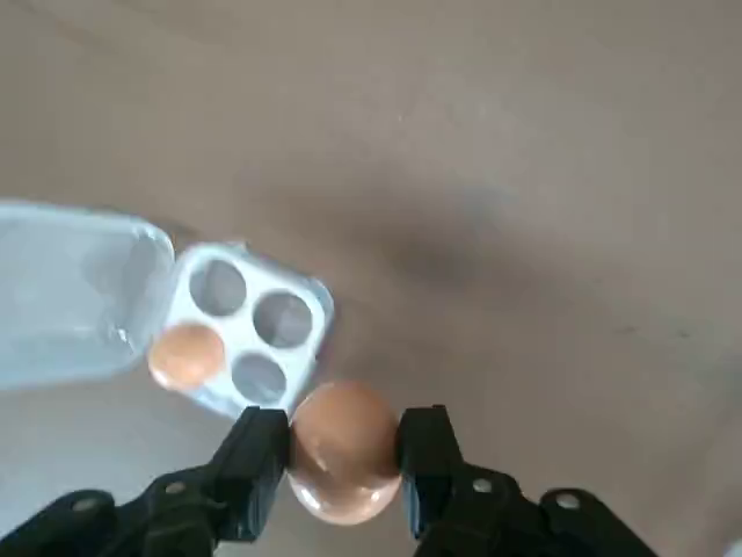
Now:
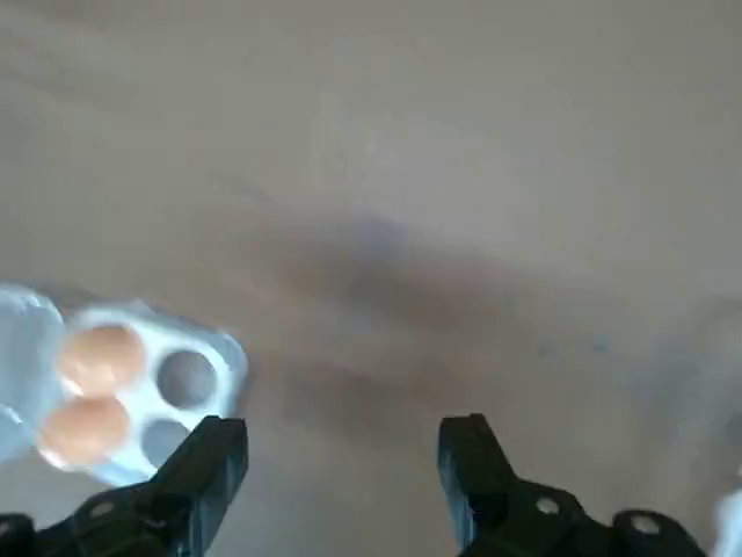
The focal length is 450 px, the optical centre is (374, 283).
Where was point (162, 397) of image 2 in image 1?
[257, 334]
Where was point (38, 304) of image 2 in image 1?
[152, 235]
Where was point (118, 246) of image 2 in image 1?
[222, 186]
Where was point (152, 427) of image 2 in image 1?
[244, 361]
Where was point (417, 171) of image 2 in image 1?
[527, 137]
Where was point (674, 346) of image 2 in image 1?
out of view
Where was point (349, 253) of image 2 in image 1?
[447, 214]
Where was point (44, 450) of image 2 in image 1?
[153, 368]
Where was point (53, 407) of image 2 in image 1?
[159, 332]
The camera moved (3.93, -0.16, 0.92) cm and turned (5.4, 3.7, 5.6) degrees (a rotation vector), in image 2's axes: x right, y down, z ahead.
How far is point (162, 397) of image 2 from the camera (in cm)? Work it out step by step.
In image 1: (257, 334)
Lens distortion: small
Corrected for the turn = (257, 334) rotated by (-5.4, -3.7, -5.6) degrees = (231, 392)
Shift in x = 231 - 162 = 69 px
Pixels from centre = 231 - 374 = -143 px
Depth = (focal length × move right - pixels from centre × move ahead) / shift = (450 × 3.93 - (-143) × 0.92) / 69 = (1768.5 - (-131.56)) / 69 = 1900.06 / 69 = 27.5 cm
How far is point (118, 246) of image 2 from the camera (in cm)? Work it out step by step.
In image 1: (222, 186)
Lens distortion: small
Corrected for the turn = (222, 186) rotated by (-5.4, -3.7, -5.6) degrees = (184, 245)
Shift in x = 184 - 118 = 66 px
Pixels from centre = 184 - 374 = -190 px
Depth = (focal length × move right - pixels from centre × move ahead) / shift = (450 × 3.93 - (-190) × 0.92) / 66 = (1768.5 - (-174.8)) / 66 = 1943.3 / 66 = 29.4 cm
